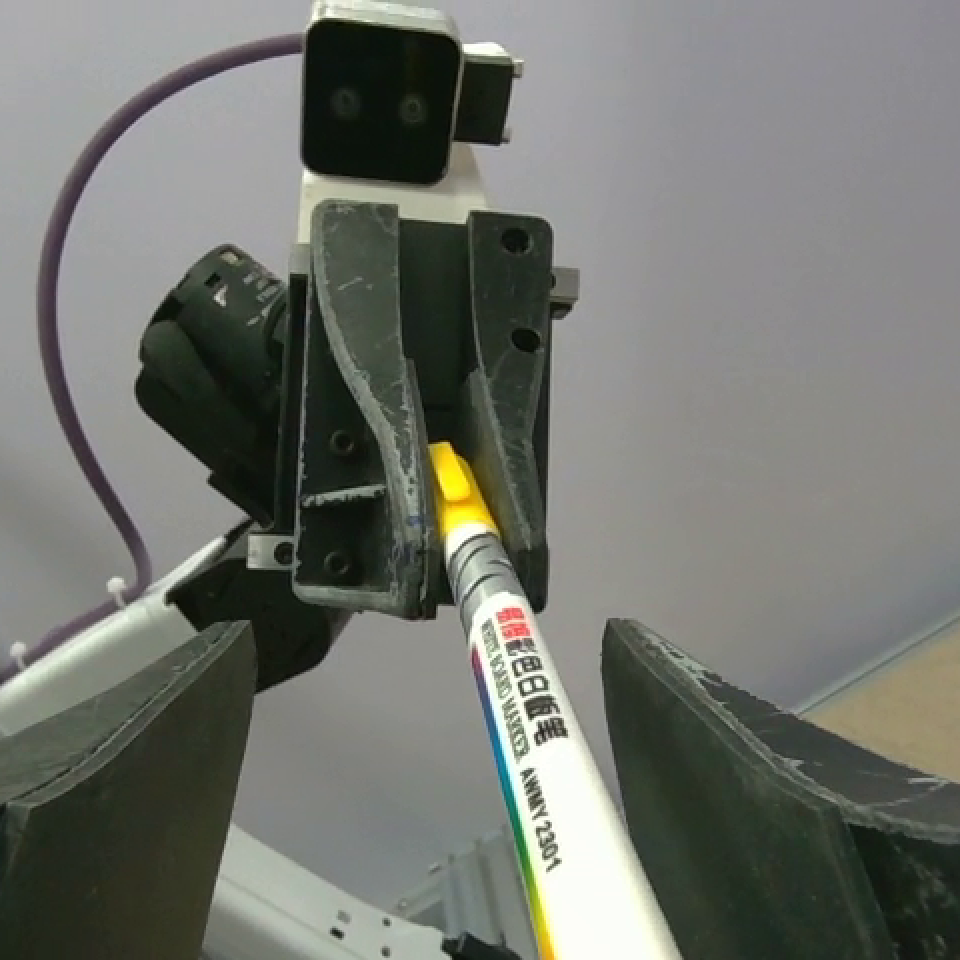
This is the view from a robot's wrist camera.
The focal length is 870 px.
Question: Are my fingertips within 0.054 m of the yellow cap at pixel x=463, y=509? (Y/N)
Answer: Y.

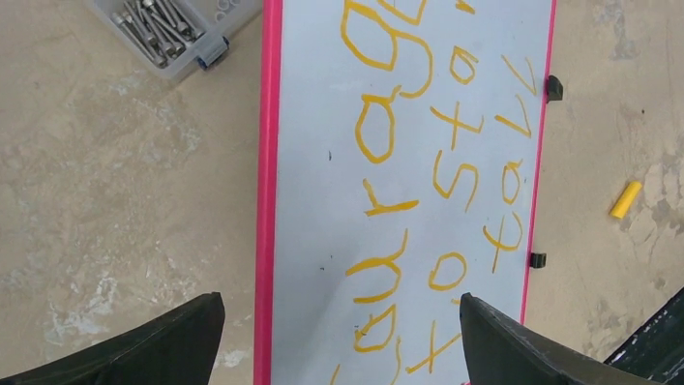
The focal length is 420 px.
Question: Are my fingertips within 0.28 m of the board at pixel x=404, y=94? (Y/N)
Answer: Y.

